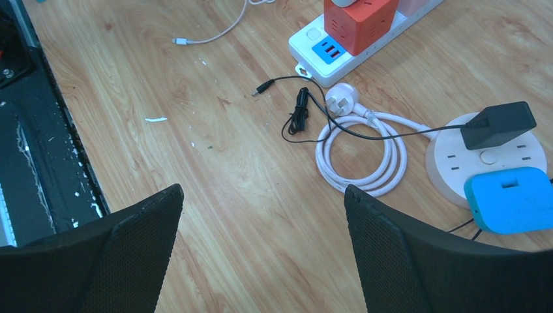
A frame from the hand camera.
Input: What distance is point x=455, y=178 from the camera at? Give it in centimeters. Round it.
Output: Looks like 28 centimeters.
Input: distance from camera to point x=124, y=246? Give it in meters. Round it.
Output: Around 0.09 meters.
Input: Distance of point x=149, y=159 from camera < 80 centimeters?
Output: yes
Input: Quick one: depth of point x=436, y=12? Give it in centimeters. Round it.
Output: 37 centimeters, roughly.
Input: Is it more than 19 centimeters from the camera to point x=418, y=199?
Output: yes
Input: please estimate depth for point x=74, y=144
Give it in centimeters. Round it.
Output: Looks like 41 centimeters.
